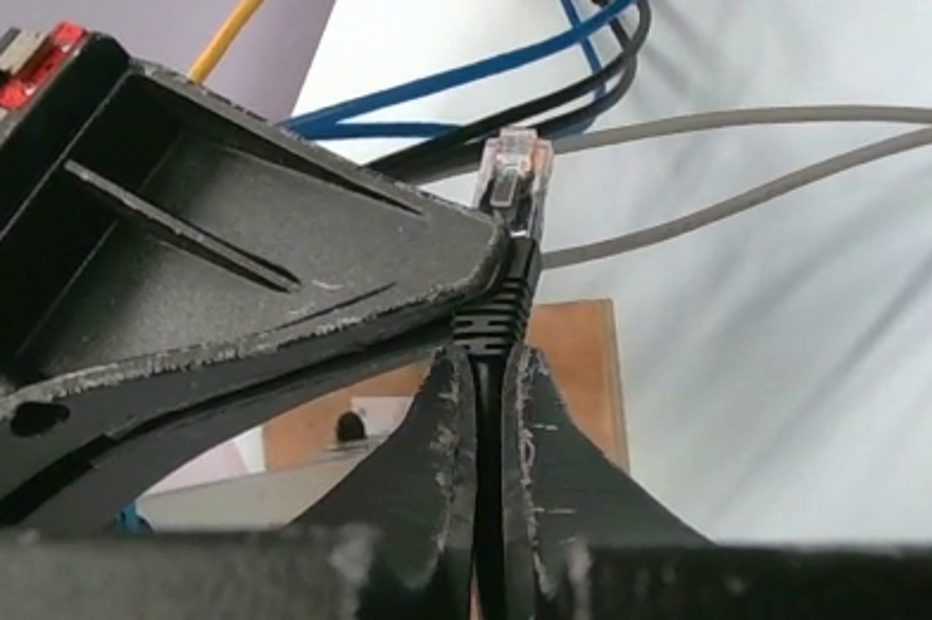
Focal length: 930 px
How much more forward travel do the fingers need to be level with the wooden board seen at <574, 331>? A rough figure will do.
25 centimeters
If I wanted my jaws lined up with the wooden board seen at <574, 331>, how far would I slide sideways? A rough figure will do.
right 4 centimeters
